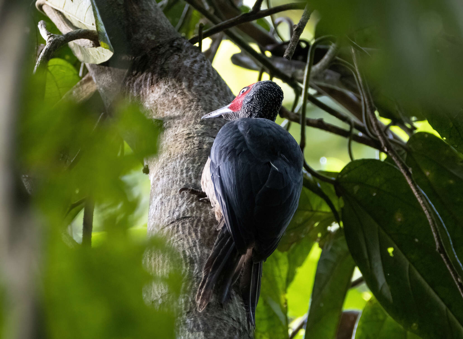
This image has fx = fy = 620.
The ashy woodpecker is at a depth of 0.724 metres.
